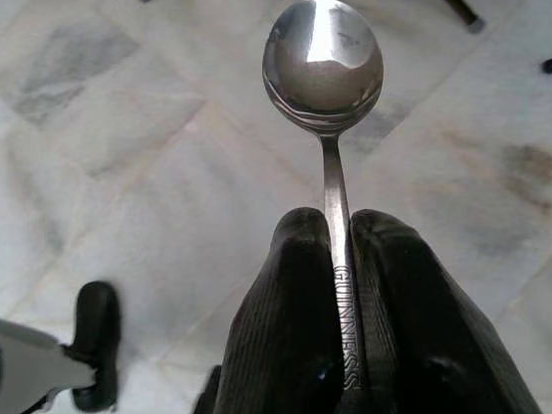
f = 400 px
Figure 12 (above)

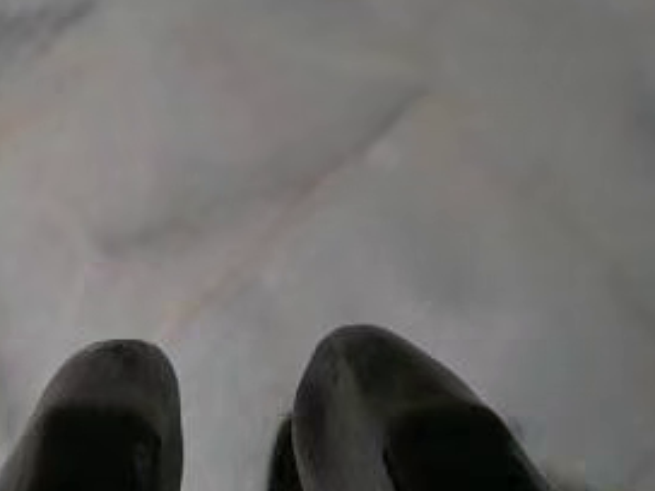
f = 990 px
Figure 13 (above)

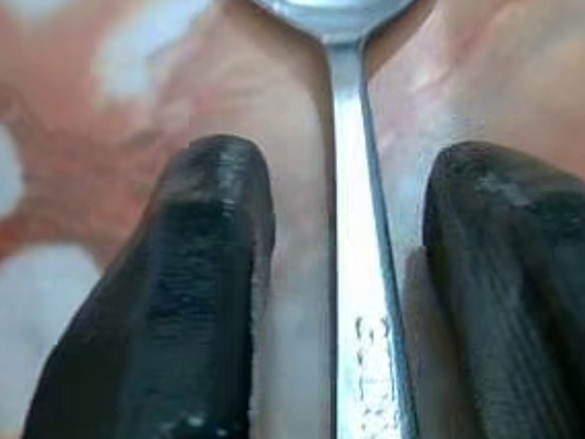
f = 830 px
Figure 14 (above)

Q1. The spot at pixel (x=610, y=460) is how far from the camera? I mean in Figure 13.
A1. 63.7 centimetres from the camera.

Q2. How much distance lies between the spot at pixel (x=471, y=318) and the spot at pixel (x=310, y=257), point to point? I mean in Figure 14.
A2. About 2.9 centimetres, straight-line.

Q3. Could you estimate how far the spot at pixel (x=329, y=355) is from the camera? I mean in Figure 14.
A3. Roughly 9.9 centimetres from the viewpoint.

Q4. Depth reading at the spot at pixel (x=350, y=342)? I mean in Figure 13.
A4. Somewhere near 9.4 centimetres.

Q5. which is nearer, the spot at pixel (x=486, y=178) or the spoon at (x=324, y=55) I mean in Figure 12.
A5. The spoon at (x=324, y=55) is in front.

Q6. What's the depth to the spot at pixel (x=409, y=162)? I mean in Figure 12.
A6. It's 65.6 centimetres away.

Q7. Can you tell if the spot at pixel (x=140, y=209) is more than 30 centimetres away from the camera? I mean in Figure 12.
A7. yes

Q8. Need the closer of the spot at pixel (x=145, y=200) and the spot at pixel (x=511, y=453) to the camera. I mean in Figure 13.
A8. That would be the spot at pixel (x=511, y=453).

